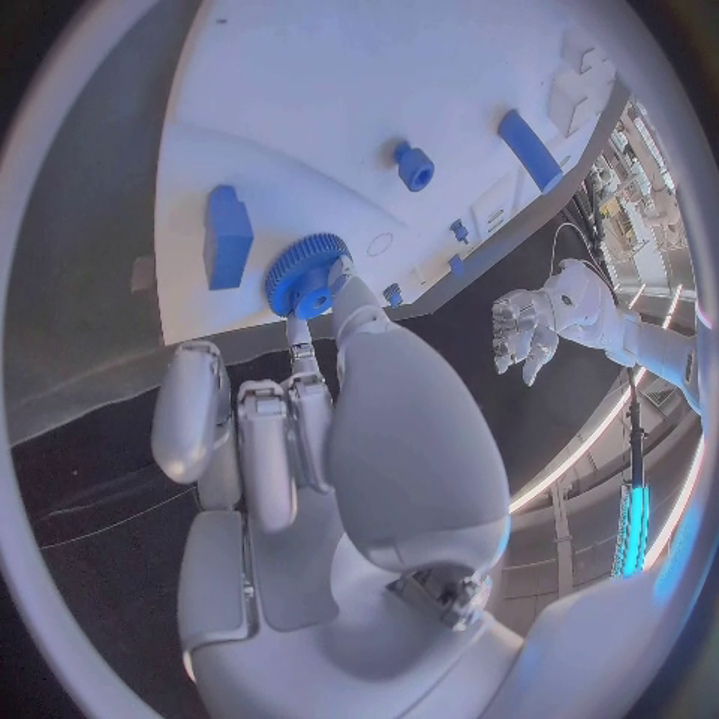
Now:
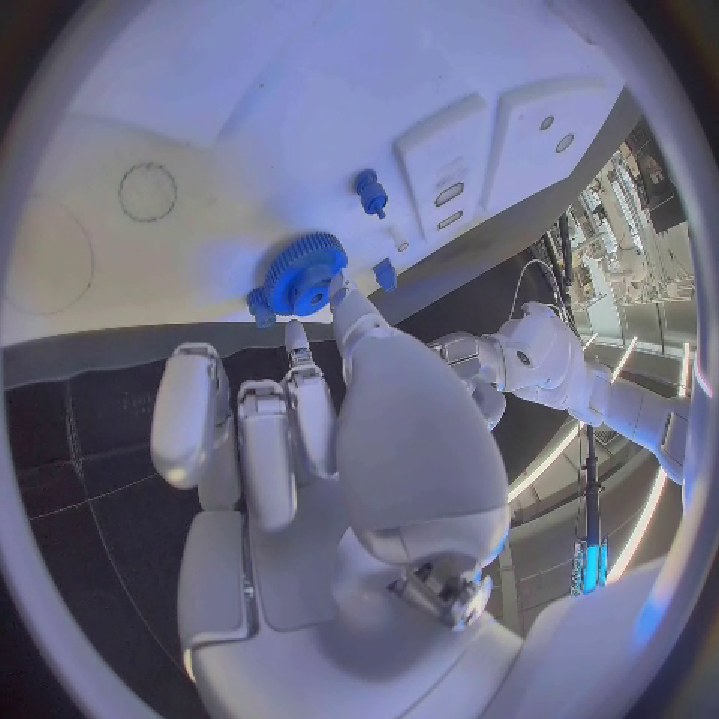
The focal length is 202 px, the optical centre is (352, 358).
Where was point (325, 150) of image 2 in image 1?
[445, 218]
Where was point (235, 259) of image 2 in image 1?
[391, 270]
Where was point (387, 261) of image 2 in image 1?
[457, 256]
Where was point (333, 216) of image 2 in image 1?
[438, 241]
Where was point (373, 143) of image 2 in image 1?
[463, 209]
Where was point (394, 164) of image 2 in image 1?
[469, 212]
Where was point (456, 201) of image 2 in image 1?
[498, 216]
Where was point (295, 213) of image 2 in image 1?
[424, 244]
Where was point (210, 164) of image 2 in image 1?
[406, 230]
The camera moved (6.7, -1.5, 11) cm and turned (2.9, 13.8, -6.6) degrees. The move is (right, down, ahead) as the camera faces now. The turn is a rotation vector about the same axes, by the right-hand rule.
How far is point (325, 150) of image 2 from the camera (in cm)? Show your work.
Same point in image 1: (445, 218)
Lens distortion: too large to triangulate
Depth by eye ≈ 6.8 cm
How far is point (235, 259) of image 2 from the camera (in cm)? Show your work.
Same point in image 1: (391, 270)
Lens distortion: too large to triangulate
Depth by eye ≈ 10.1 cm
